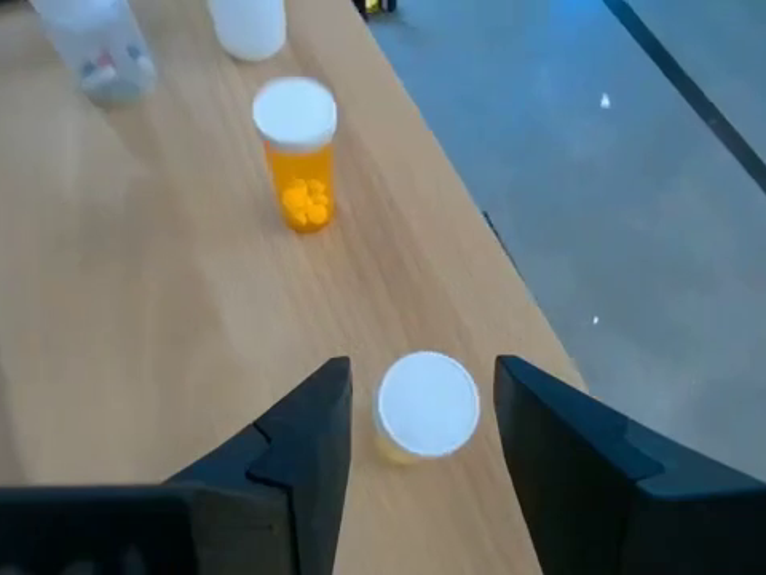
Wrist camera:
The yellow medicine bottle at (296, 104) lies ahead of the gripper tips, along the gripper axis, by 8 centimeters.
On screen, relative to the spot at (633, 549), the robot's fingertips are higher.
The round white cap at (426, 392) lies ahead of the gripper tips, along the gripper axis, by 2 centimeters.
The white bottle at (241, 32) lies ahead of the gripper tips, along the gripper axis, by 16 centimeters.
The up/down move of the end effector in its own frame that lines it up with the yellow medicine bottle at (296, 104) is 5 centimeters up.
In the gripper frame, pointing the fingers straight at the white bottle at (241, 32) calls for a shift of 8 centimeters left and 8 centimeters up.
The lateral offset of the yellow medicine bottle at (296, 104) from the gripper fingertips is 4 centimeters left.
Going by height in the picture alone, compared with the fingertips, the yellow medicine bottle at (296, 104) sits higher.
